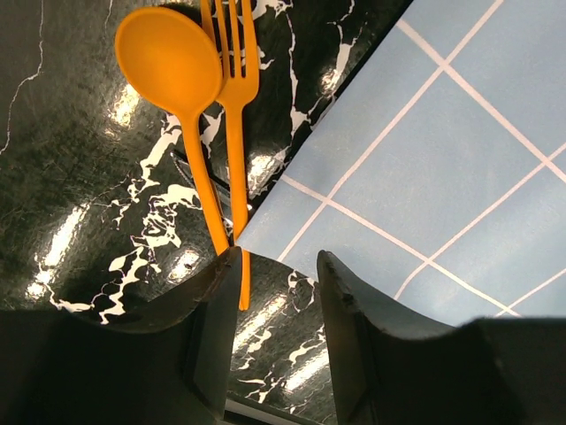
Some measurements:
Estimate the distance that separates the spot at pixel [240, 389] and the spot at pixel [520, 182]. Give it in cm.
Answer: I'd say 25.6 cm.
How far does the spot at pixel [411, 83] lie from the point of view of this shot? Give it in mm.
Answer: Looks like 153 mm.
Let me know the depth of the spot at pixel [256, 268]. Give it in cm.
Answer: Roughly 21.5 cm.
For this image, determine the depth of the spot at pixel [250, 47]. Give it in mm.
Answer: It's 143 mm away.
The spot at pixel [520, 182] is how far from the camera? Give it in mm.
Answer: Roughly 185 mm.
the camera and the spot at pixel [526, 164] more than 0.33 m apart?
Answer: No
